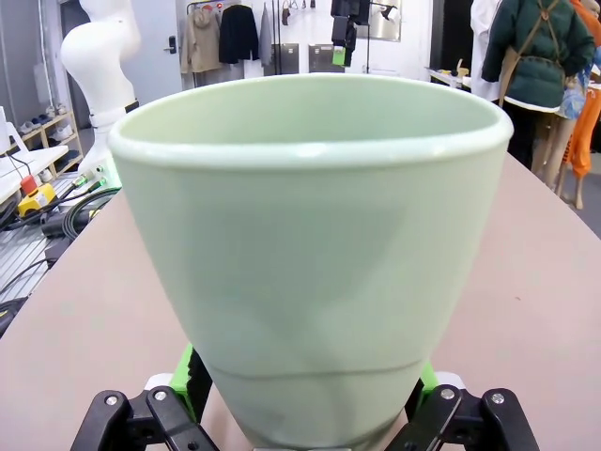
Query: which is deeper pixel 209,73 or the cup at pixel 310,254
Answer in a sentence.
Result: Comparing the cup at pixel 310,254 and pixel 209,73, the more distant object is pixel 209,73.
